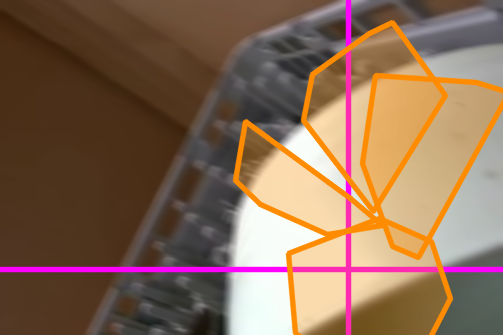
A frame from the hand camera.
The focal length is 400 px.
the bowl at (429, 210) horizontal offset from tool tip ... Right 3.0 cm
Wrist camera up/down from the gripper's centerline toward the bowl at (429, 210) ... Up
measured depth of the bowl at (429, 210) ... 5.9 cm
